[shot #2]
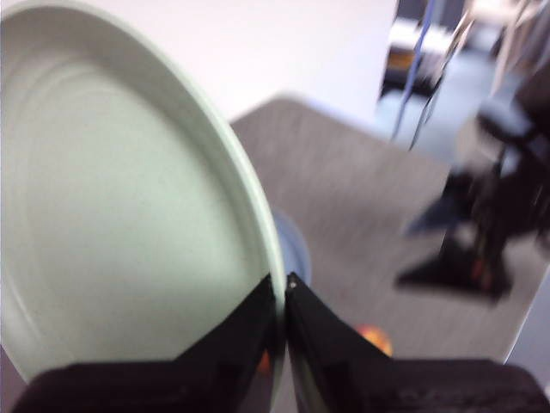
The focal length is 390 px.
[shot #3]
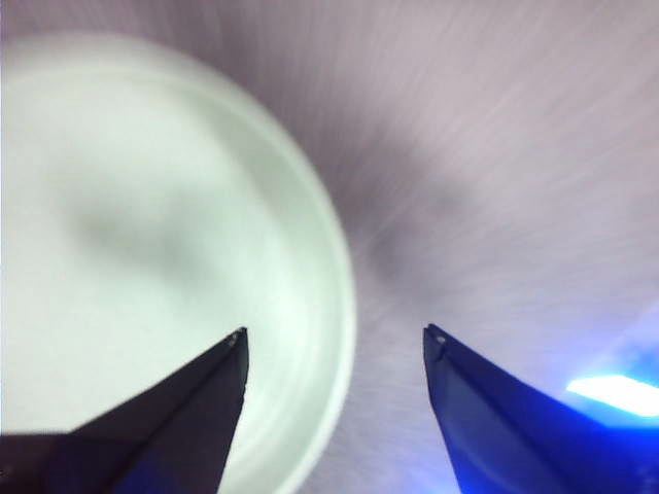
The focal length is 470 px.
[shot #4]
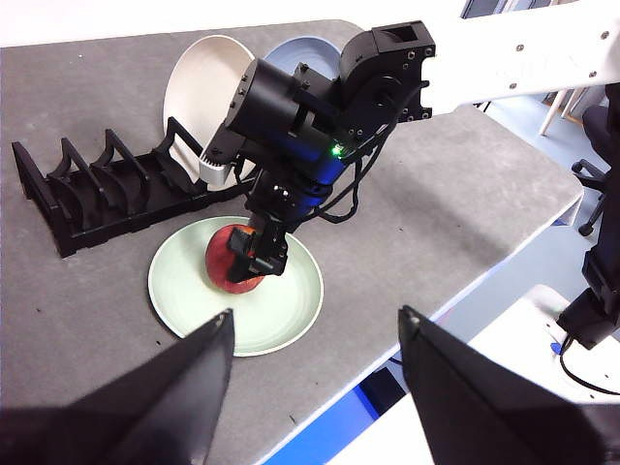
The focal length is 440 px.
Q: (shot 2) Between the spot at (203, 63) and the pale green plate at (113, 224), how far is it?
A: 78.8 centimeters
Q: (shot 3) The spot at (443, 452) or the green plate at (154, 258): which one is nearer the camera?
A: the spot at (443, 452)
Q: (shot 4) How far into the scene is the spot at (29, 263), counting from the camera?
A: 48.1 centimeters
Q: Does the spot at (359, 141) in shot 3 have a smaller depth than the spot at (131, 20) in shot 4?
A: yes
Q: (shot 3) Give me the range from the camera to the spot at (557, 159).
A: 19.0 centimeters
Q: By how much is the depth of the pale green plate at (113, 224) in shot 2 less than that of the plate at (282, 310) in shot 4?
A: 34.6 centimeters
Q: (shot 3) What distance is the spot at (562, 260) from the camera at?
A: 19.2 centimeters
